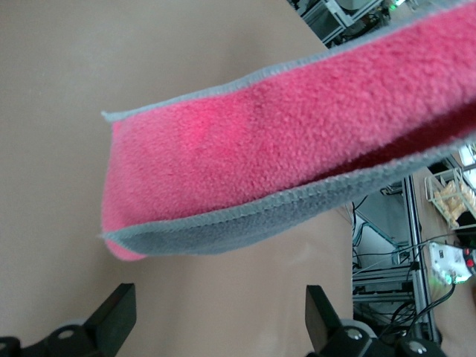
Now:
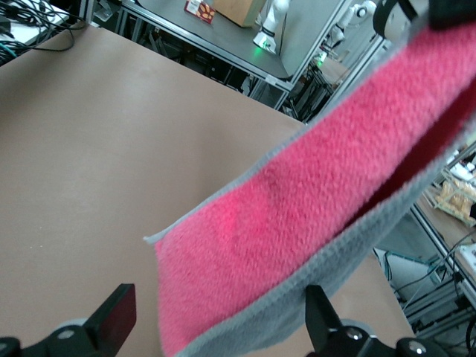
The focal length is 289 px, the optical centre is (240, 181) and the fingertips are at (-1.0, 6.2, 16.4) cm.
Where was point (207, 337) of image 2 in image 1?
[142, 229]
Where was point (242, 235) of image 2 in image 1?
[207, 150]
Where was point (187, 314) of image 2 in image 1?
[131, 205]
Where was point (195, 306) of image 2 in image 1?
[140, 201]
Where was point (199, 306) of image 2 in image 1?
[145, 203]
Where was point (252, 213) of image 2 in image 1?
[225, 130]
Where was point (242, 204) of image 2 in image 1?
[218, 116]
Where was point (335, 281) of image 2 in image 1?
[280, 226]
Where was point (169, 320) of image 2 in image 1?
[112, 205]
